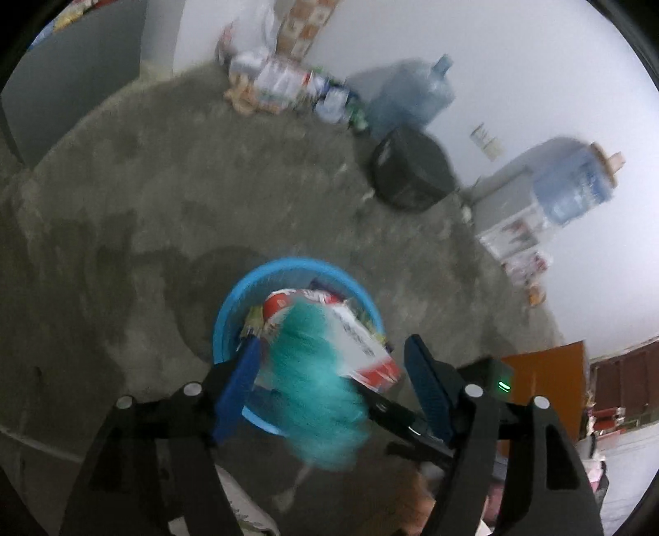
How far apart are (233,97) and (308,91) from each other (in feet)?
0.861

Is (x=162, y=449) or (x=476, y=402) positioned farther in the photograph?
(x=162, y=449)

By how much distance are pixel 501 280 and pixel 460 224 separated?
387mm

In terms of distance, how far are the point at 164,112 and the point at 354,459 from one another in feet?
3.645

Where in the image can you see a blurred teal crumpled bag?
(317, 392)

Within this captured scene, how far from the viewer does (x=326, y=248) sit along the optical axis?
2.112 ft

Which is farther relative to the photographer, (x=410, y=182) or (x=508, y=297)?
(x=508, y=297)

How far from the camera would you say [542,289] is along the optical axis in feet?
4.011

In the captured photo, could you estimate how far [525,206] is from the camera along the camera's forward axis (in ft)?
2.621

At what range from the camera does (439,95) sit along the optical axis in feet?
2.208

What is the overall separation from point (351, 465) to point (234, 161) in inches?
33.06

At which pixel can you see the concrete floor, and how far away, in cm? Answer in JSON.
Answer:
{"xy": [144, 206], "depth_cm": 45.2}

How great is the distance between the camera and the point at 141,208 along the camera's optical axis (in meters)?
0.446

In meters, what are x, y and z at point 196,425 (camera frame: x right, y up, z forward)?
(-0.038, -0.043, 0.056)

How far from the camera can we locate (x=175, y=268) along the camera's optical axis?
45.8 centimetres

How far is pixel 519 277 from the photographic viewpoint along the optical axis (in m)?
1.148

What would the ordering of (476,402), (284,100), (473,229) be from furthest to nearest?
1. (473,229)
2. (284,100)
3. (476,402)

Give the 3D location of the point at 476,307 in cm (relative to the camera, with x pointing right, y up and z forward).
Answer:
(59.0, -12.1, 89.0)

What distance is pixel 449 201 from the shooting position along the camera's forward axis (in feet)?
3.362
